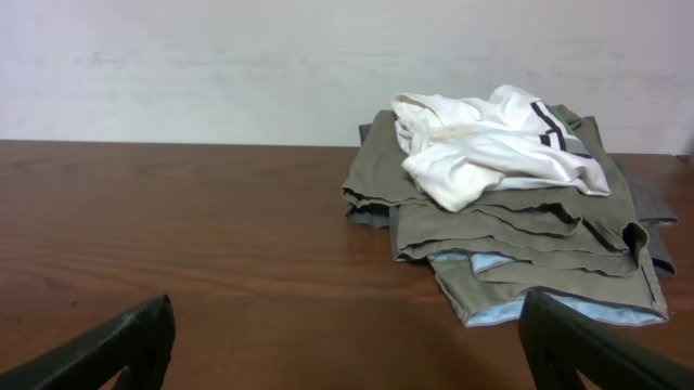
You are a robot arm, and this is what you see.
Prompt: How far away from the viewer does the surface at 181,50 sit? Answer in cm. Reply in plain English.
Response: Approximately 55 cm.

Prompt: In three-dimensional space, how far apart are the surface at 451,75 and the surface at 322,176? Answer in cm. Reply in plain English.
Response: Around 26 cm.

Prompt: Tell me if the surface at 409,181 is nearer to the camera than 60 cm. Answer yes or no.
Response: yes

